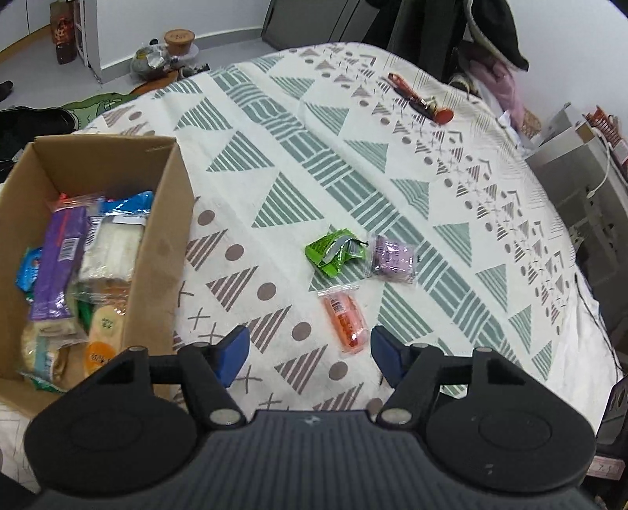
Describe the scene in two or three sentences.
A black gripper reaches over a surface covered with a white cloth patterned in green and brown shapes. Three small wrapped items lie near the middle, and an open box of packaged items sits on the left. Assorted belongings are scattered around the edges of the room.

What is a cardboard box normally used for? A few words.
Storing or shipping things

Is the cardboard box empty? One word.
No

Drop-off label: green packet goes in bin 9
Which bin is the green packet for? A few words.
Bin 9

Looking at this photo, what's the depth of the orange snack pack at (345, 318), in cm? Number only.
25.8

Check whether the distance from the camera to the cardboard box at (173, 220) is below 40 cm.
yes

